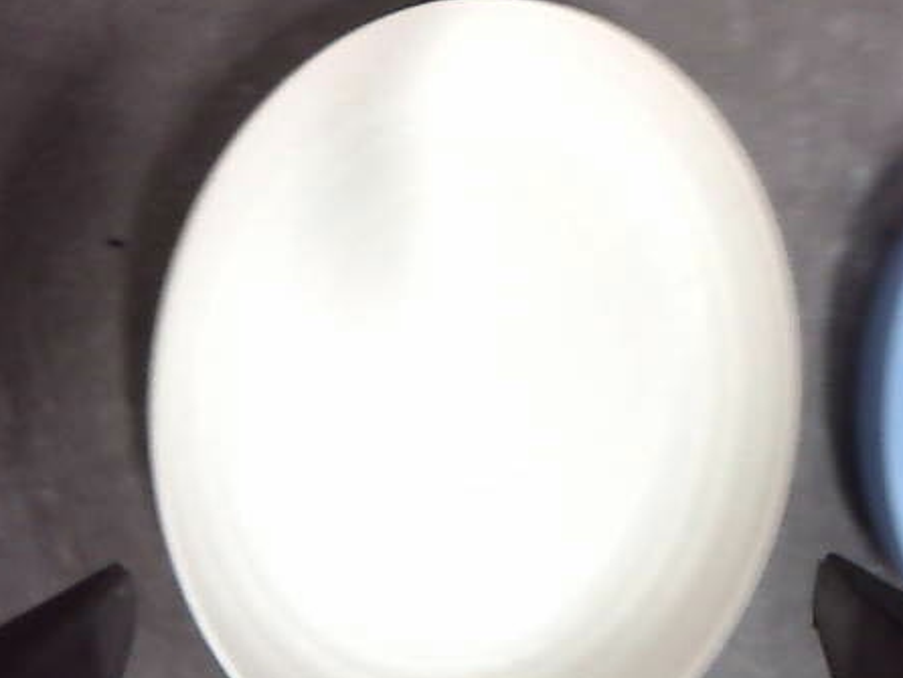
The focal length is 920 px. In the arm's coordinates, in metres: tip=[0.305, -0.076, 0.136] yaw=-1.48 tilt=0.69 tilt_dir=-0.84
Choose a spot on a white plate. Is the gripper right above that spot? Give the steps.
White plate: at (474, 387)
Going straight down, the gripper lands at: (229, 509)
Offset right in the picture ≈ 0.072 m
Offset up in the picture ≈ 0.028 m
Picture right, in the arm's axes = (cos(yaw), sin(yaw)) = (cos(-1.48), sin(-1.48)) = (0.091, -0.996)
Picture up, in the arm's axes = (-sin(yaw), cos(yaw)) = (0.996, 0.091)
Move = offset right · picture right + offset up · picture up = 0.072 · (0.091, -0.996) + 0.028 · (0.996, 0.091) = (0.034, -0.069) m
New position = tip + move = (0.305, -0.076) + (0.034, -0.069) = (0.339, -0.145) m
Length of the move = √(0.034² + (-0.069)²) = 0.077 m
Lined up (within 0.02 m)? 0.077 ≥ 0.02, so no
